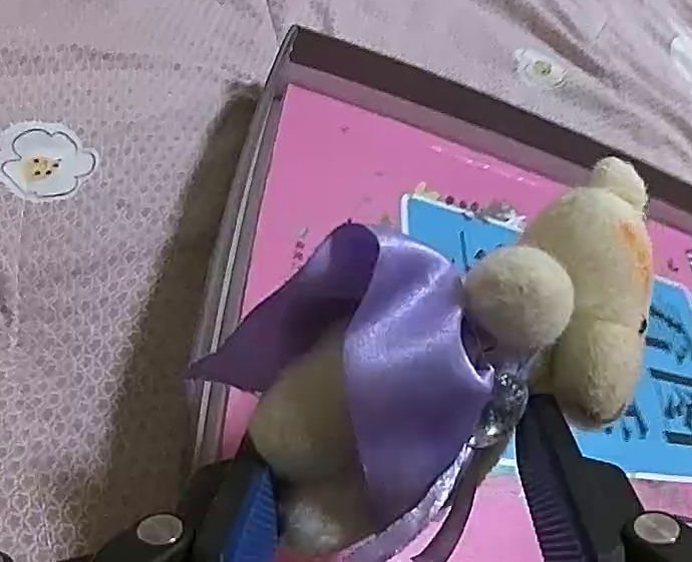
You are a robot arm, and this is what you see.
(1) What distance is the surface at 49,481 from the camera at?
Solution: 13.9 centimetres
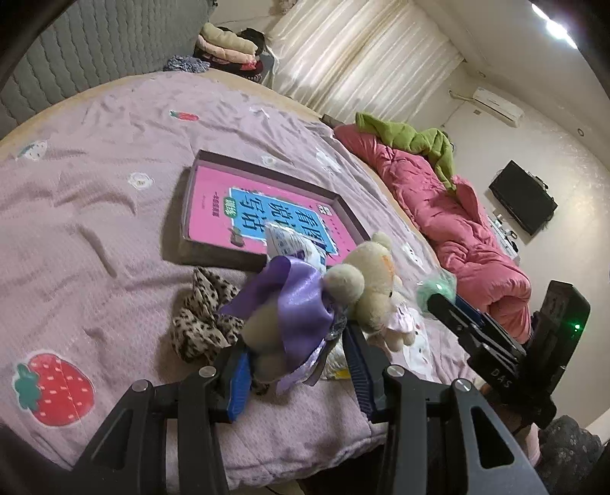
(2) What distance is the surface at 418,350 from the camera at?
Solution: 32.3 centimetres
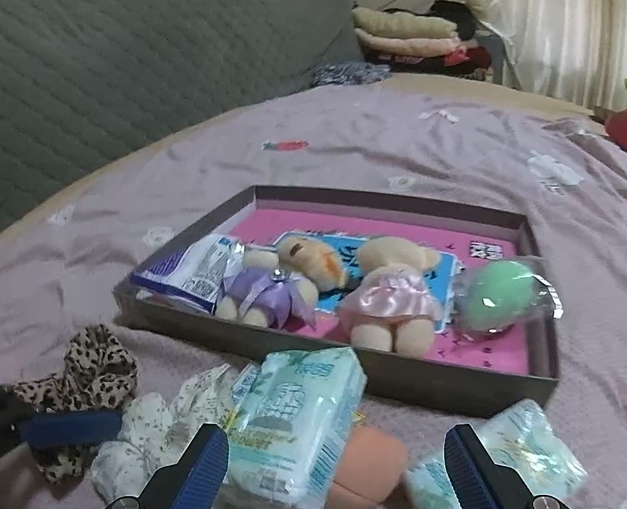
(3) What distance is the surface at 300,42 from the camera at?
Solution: 126.0 centimetres
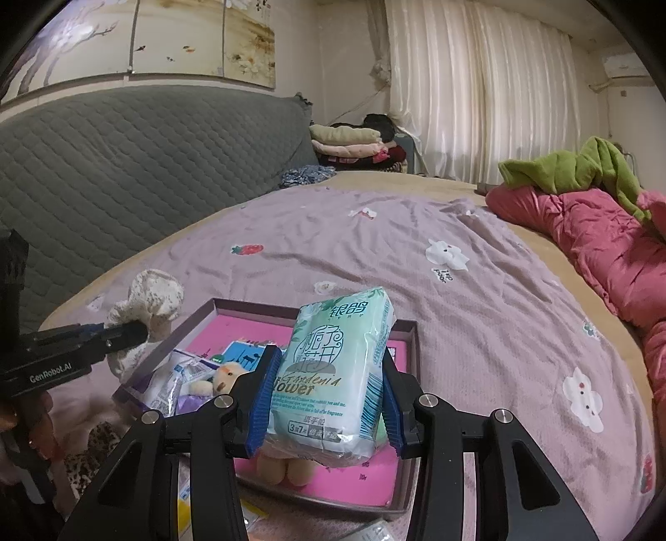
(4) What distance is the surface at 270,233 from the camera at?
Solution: 62.7 centimetres
